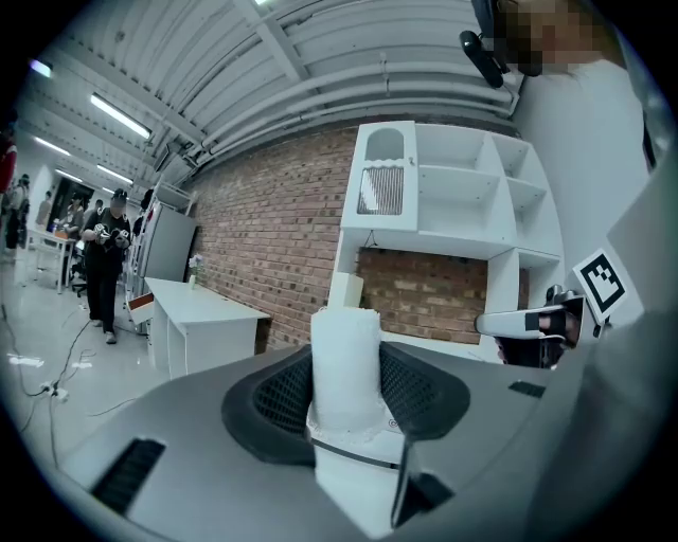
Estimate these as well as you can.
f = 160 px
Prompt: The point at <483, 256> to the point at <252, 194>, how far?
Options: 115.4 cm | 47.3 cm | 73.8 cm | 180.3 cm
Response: 180.3 cm

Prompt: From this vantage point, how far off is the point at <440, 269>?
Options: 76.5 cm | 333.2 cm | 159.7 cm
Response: 76.5 cm

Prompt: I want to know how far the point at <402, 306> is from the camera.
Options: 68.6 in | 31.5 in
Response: 31.5 in

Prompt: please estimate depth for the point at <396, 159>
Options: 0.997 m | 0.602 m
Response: 0.602 m

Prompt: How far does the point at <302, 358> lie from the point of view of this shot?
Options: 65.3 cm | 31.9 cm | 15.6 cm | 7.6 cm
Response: 7.6 cm

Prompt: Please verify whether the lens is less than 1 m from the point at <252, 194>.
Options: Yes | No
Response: No

